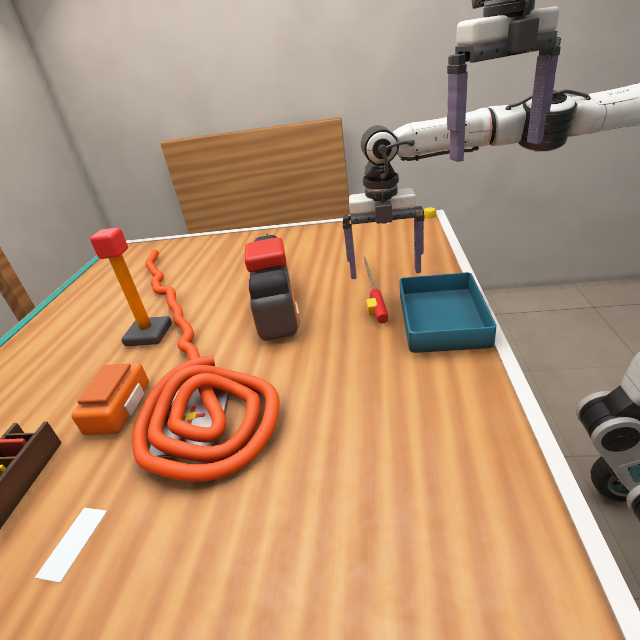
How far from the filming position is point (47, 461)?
72.2 centimetres

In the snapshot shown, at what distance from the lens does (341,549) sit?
53.6 centimetres

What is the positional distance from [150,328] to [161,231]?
5.066 ft

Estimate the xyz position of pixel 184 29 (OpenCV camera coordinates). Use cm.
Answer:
(-57.9, -124.2, 184.3)

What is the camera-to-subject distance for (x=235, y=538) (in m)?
0.567

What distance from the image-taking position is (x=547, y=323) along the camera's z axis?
83.14 inches

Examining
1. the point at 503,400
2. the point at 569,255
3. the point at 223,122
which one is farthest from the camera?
the point at 569,255

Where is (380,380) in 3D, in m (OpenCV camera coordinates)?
(0.110, 0.110, 0.783)

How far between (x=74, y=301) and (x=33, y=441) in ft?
2.073

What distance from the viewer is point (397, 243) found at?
126.2cm

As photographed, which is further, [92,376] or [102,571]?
[92,376]

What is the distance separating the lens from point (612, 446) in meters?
1.057

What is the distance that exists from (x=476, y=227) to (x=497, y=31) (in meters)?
1.775

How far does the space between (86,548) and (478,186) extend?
6.967 ft

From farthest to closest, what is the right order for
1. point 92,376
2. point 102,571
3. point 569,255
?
point 569,255, point 92,376, point 102,571

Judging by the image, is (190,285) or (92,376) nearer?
(92,376)

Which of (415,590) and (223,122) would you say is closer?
(415,590)

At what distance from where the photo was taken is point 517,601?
464 millimetres

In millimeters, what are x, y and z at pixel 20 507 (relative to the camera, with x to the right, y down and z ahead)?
(-455, 285, 655)

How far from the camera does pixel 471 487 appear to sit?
22.94 inches

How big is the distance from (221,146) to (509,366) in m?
1.717

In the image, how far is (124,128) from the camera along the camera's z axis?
2.085m

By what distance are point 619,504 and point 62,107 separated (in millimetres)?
2760
